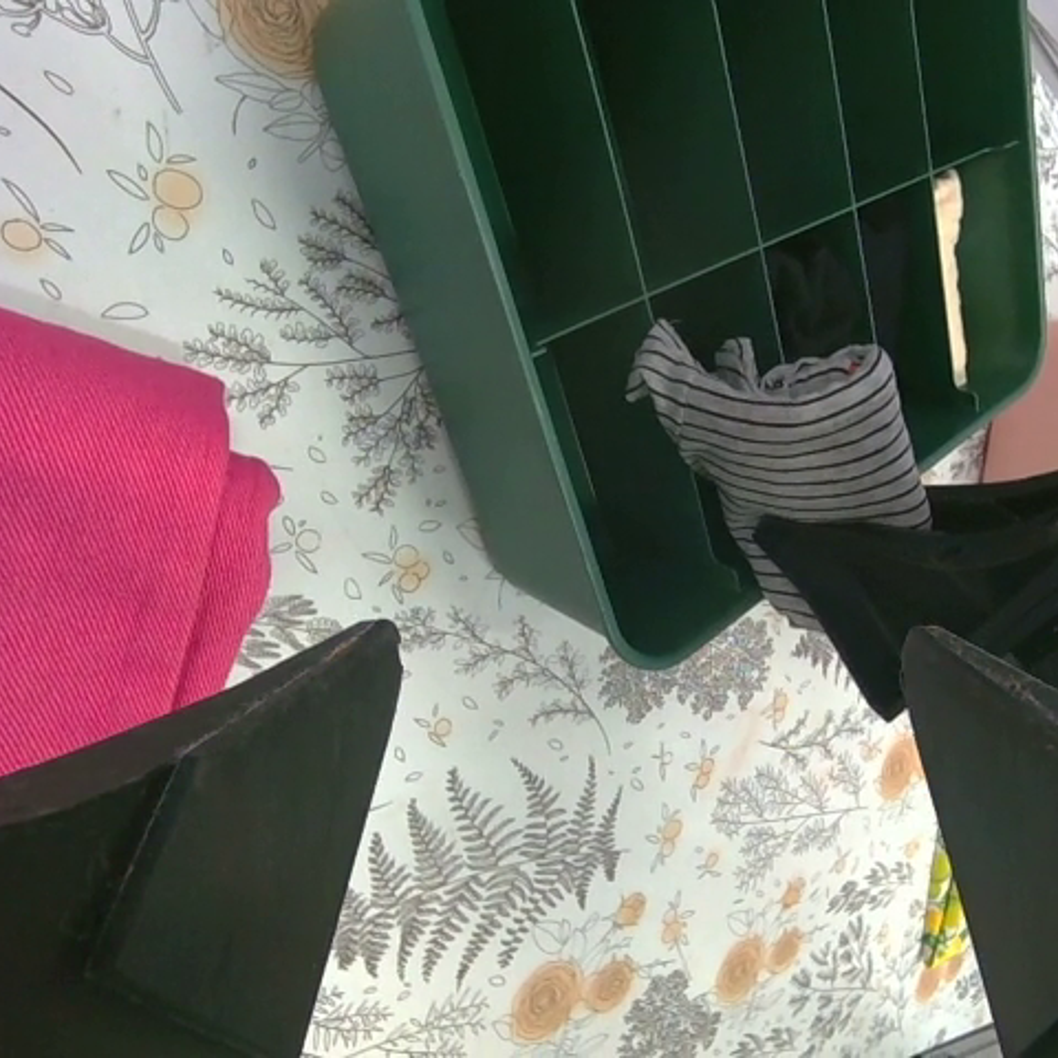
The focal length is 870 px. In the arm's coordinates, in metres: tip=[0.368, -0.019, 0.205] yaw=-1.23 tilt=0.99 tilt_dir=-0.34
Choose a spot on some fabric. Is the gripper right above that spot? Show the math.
Fabric: pixel (104, 468)
Where the gripper would land: (265, 519)
Error right in the image ≈ -0.052 m
Error up in the image ≈ 0.023 m
Image right, in the arm's axes = (cos(yaw), sin(yaw)) = (cos(-1.23), sin(-1.23)) = (0.334, -0.942)
Image up, in the arm's axes = (-sin(yaw), cos(yaw)) = (0.942, 0.334)
Move = error right × image right + error up × image up = -0.052 × (0.334, -0.942) + 0.023 × (0.942, 0.334) = (0.004, 0.057) m
Target = tip + move = (0.368, -0.019) + (0.004, 0.057) = (0.372, 0.038) m
Distance to move = √(0.004² + 0.057²) = 0.057 m
Lined up (within 0.02 m)? 0.057 ≥ 0.02, so no
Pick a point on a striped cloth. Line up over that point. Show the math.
Striped cloth: pixel (803, 441)
Where the gripper would land: (265, 519)
Error right in the image ≈ 0.118 m
Error up in the image ≈ 0.026 m
Image right, in the arm's axes = (cos(yaw), sin(yaw)) = (cos(-1.23), sin(-1.23)) = (0.334, -0.942)
Image up, in the arm's axes = (-sin(yaw), cos(yaw)) = (0.942, 0.334)
Move = error right × image right + error up × image up = 0.118 × (0.334, -0.942) + 0.026 × (0.942, 0.334) = (0.064, -0.102) m
Target = tip + move = (0.368, -0.019) + (0.064, -0.102) = (0.432, -0.121) m
Distance to move = √(0.064² + (-0.102)²) = 0.120 m
Lined up before the move (within 0.02 m)? 0.120 ≥ 0.02, so no
